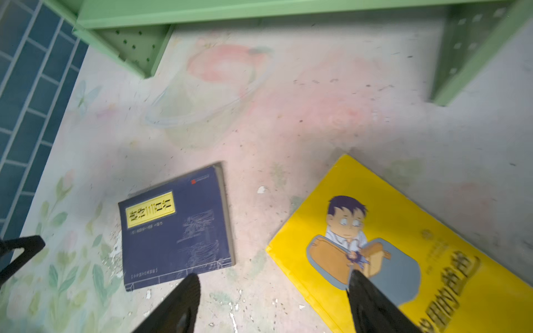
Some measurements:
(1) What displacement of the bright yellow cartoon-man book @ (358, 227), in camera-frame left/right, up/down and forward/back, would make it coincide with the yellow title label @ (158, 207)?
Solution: left 265 millimetres; up 3 millimetres; forward 94 millimetres
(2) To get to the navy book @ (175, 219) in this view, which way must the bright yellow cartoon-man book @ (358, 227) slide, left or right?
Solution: left
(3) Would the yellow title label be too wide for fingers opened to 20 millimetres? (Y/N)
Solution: Y
